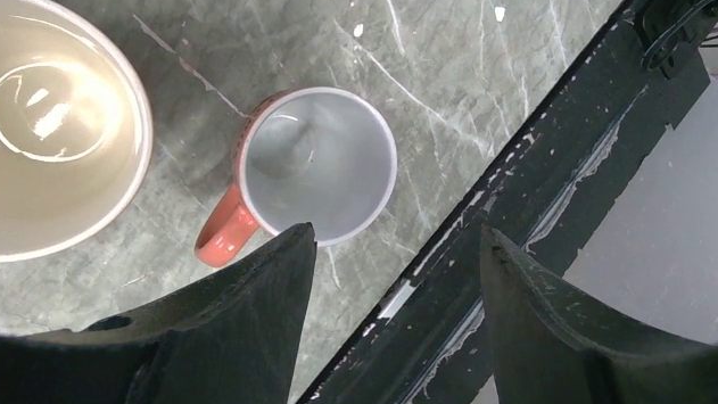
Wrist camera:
Question: Suppose a toss meant for the smaller mug at (315, 156) hit the larger mug at (43, 124) instead. Did it go wide to the left or right of the target, as seen by the camera?
Answer: left

Question: To check whether a tray fits between them, you run a ruler from the smaller mug at (315, 156) toward the larger mug at (43, 124). Which way in the picture does it point, right or left?
Answer: left

